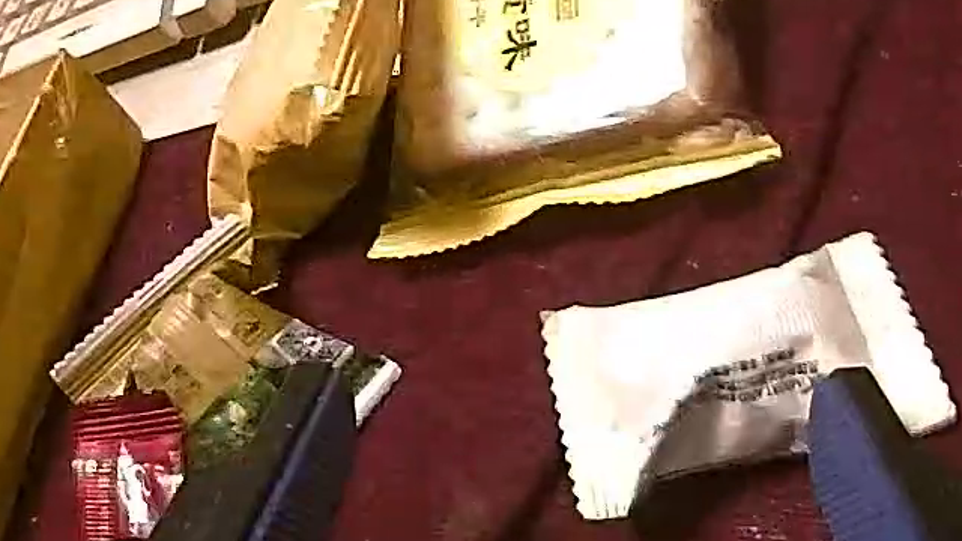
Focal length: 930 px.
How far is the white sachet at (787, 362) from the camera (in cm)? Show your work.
Physical size ≈ 5.5 cm
Edge pixels: (560, 420), (918, 329)
Size in the image = √((918 − 560)² + (420 − 329)²) = 369 px
Distance from the camera = focal length × physical size ÷ size in the image = 930 × 5.5 ÷ 369 = 13.9 cm
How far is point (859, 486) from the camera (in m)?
0.10
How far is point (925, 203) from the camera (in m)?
0.14
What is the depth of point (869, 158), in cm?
15.4
